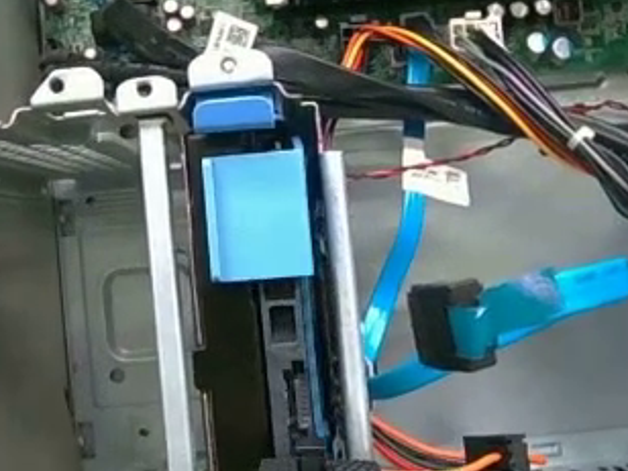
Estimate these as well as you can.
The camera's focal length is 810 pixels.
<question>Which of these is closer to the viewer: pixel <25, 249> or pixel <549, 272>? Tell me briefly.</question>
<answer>It's pixel <549, 272>.</answer>
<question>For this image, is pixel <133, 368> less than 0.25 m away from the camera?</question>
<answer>no</answer>
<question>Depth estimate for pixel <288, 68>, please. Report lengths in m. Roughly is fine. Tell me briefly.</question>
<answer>0.24 m, roughly.</answer>
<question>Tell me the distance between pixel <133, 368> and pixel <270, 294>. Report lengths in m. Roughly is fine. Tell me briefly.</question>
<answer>Around 0.17 m, point to point.</answer>
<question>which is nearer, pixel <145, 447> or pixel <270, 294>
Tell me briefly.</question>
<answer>Pixel <270, 294> is the nearer one.</answer>
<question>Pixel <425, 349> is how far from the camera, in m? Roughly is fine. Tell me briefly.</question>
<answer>Roughly 0.24 m.</answer>
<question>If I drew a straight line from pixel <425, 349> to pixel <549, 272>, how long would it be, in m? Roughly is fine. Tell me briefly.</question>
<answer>approx 0.05 m</answer>
